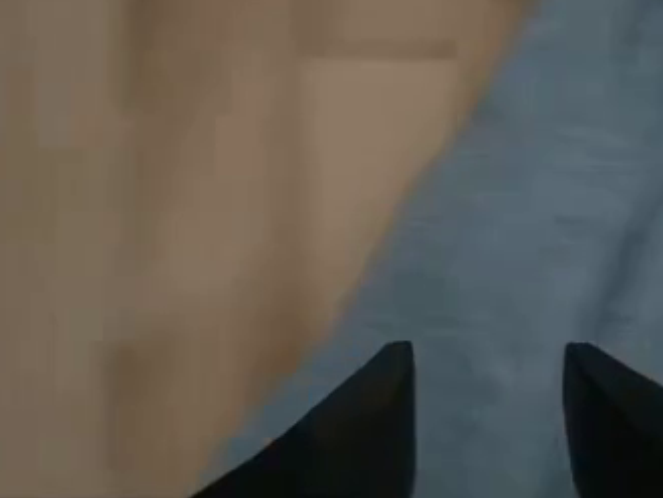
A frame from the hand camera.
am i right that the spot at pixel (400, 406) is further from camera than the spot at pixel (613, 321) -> no
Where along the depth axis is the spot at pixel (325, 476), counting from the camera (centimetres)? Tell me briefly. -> The depth is 6.3 cm.
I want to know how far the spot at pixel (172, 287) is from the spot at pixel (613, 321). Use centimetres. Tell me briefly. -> It comes to 11.5 cm.
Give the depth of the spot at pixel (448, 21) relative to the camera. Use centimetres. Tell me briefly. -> Its depth is about 19.1 cm.
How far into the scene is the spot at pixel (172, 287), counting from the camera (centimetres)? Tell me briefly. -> 17.2 cm, roughly.
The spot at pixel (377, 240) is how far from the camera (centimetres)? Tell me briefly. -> Its depth is about 17.4 cm.
